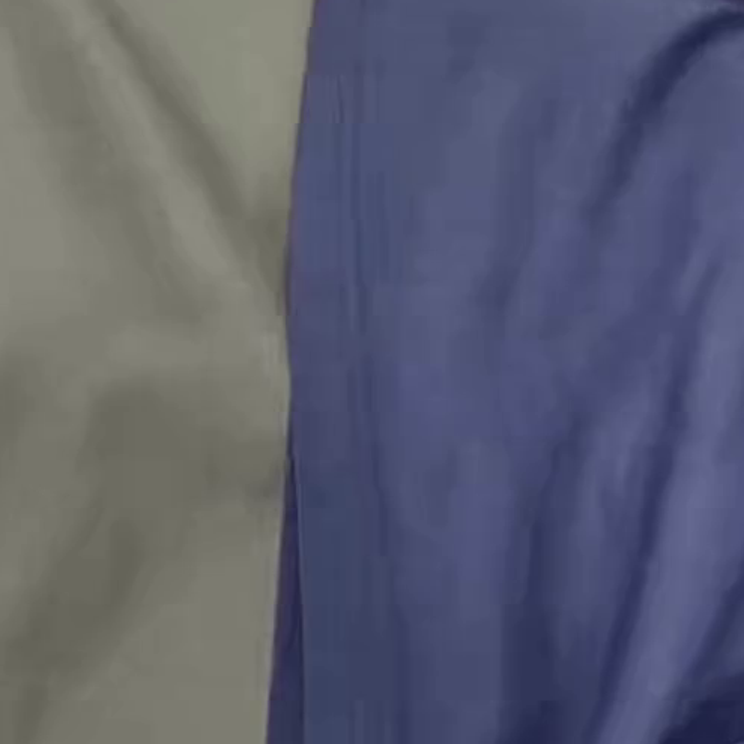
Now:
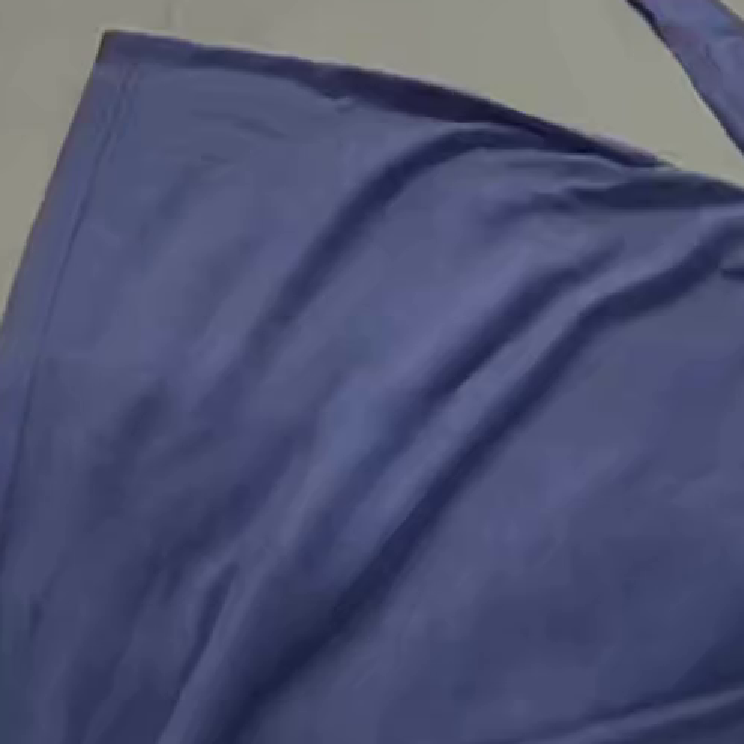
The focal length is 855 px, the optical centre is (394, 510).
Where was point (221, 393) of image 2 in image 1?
[575, 268]
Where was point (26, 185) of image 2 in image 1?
[283, 50]
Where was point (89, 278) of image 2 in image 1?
[390, 145]
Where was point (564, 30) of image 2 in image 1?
out of view
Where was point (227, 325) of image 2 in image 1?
[561, 196]
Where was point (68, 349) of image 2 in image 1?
[387, 220]
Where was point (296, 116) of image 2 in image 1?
out of view
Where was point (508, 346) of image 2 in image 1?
out of view
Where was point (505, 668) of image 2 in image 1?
out of view
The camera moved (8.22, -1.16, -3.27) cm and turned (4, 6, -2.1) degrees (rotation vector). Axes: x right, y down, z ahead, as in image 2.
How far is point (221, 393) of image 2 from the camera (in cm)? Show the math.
In image 1: (575, 268)
Lens distortion: too large to triangulate
Depth ≈ 26.6 cm
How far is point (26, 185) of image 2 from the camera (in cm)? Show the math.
In image 1: (283, 50)
Lens distortion: too large to triangulate
Depth ≈ 29.4 cm
